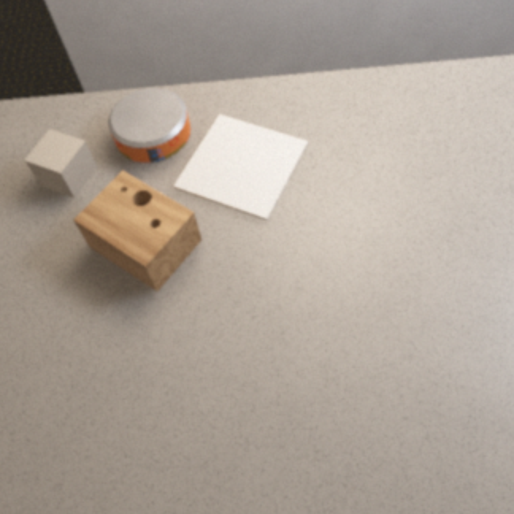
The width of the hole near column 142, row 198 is 19 mm.
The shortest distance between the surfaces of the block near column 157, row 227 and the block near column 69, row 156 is 55 mm.
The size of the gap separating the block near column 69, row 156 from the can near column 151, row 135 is 28 mm.
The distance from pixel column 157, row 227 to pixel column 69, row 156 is 137 mm.
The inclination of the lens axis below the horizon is 60°.
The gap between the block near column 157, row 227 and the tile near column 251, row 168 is 34 mm.
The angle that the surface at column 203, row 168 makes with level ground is 0°.
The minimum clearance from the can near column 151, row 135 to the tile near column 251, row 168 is 15 mm.
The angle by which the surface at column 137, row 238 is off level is 0°.
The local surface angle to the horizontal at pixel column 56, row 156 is 0°.
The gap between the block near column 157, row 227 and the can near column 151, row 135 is 45 mm.
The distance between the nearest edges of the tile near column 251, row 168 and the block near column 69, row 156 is 92 mm.
